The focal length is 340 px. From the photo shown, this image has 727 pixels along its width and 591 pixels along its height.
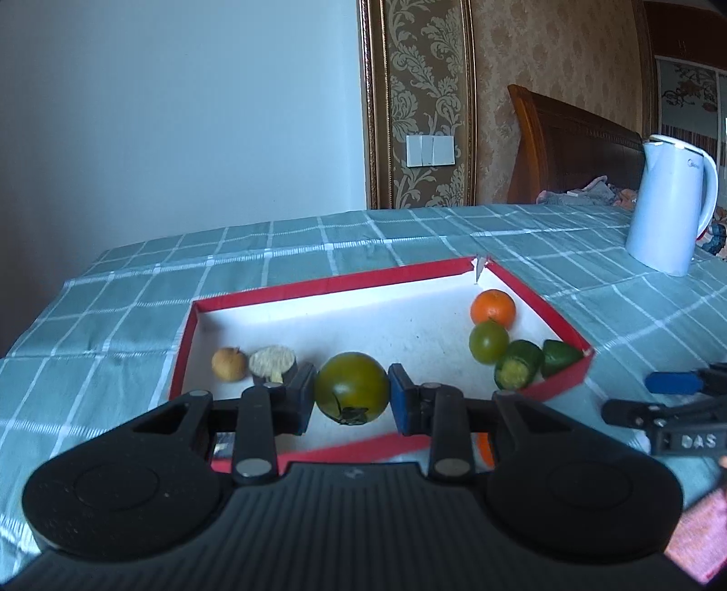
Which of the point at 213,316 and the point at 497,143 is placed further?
the point at 497,143

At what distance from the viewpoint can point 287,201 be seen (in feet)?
2.84

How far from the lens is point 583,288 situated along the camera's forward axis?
0.37 metres

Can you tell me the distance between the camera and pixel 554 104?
1.08m

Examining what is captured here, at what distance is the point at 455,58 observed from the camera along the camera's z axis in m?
0.81

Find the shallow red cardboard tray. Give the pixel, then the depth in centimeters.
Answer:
[318, 286], 33.9 centimeters

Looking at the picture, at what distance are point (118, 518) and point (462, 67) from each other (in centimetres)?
113.2

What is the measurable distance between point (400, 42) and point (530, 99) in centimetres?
59.3

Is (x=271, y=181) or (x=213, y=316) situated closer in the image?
(x=213, y=316)

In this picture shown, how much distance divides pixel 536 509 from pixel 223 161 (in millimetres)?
865

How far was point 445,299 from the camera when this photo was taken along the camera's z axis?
13.97 inches

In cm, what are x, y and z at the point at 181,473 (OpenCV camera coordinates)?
(-3.4, 3.7, 5.3)

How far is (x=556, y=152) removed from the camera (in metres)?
1.08

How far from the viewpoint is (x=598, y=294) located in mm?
353

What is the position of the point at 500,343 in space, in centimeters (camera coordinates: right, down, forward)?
(11.8, 4.4, 25.3)

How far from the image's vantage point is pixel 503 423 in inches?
3.07

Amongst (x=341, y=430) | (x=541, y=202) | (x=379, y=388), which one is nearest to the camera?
(x=379, y=388)

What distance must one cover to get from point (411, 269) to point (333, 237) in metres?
0.22
